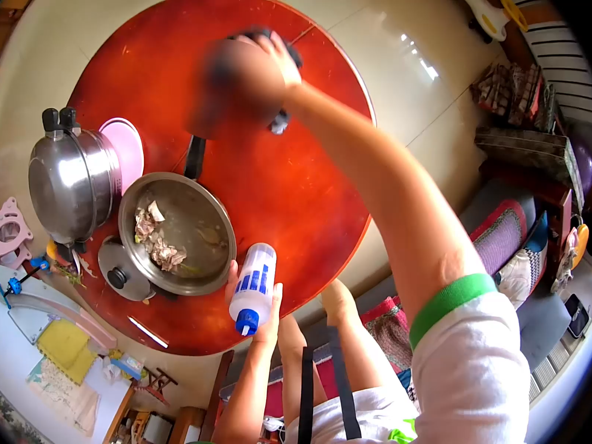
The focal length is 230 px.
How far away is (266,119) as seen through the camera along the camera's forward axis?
380 millimetres

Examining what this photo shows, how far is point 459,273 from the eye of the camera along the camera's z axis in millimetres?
125

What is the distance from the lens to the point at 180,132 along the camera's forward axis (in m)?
0.39

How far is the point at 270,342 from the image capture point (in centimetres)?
38.4

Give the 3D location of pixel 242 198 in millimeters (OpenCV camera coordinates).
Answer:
(-109, -49, 454)

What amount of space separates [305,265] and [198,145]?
336 millimetres

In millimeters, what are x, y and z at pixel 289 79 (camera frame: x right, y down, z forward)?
(-6, -236, 326)

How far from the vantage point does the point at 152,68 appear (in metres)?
0.33

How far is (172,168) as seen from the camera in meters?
0.41

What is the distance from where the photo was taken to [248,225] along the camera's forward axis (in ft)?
1.57

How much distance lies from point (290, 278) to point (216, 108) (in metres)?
0.40

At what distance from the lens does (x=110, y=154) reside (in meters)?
0.34

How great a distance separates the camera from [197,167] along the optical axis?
1.166ft

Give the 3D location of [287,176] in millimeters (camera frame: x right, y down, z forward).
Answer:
(-16, -85, 424)

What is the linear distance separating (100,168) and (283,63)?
1.335ft
